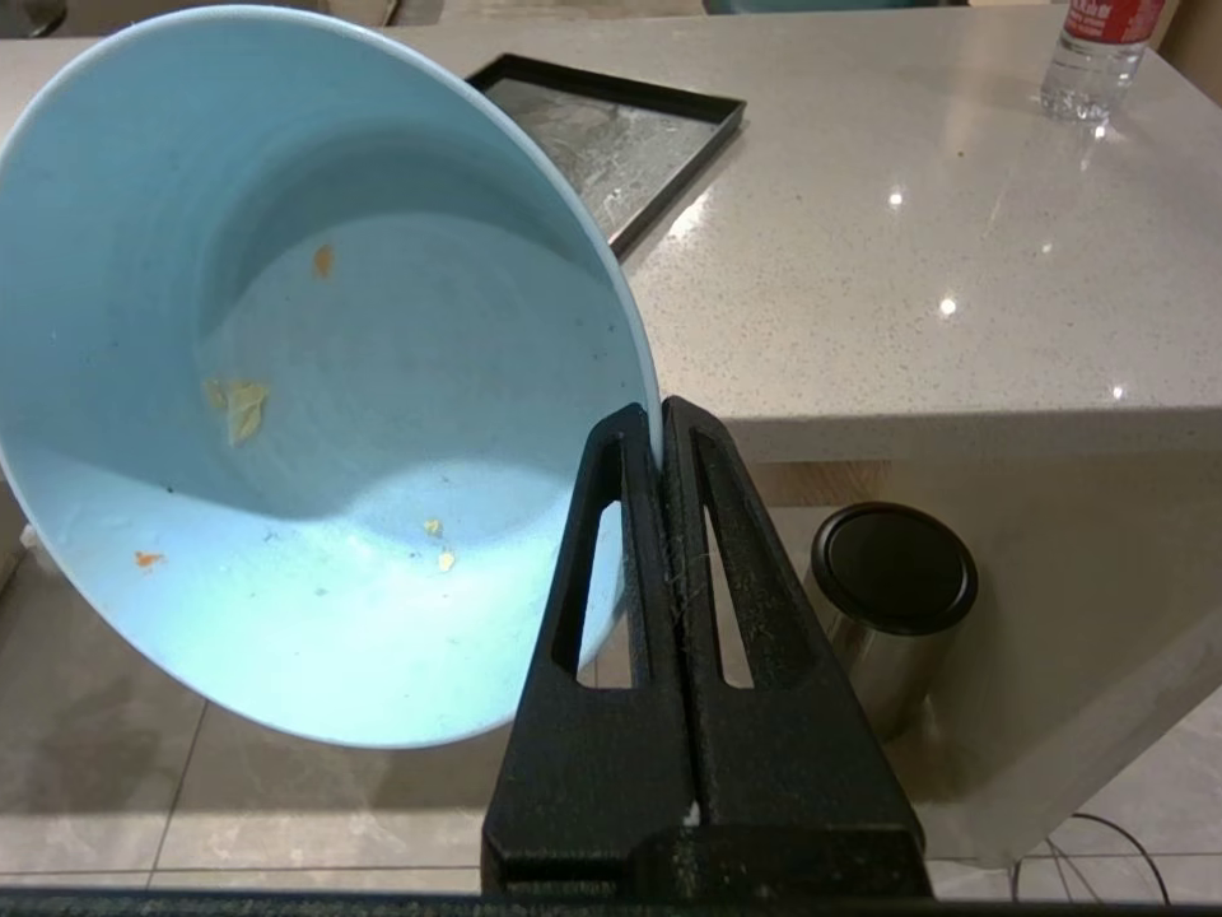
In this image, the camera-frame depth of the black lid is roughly 1.036 m.
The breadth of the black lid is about 0.201 m.
